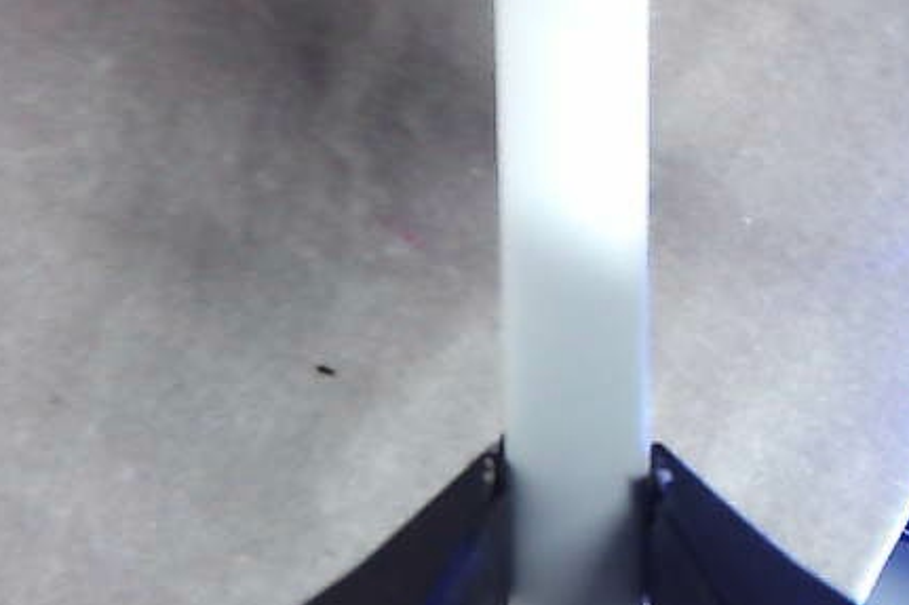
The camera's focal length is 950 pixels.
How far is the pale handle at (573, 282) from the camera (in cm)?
11.1
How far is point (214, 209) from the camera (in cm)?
26.2
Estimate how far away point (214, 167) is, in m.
0.26
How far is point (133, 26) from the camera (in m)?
0.26
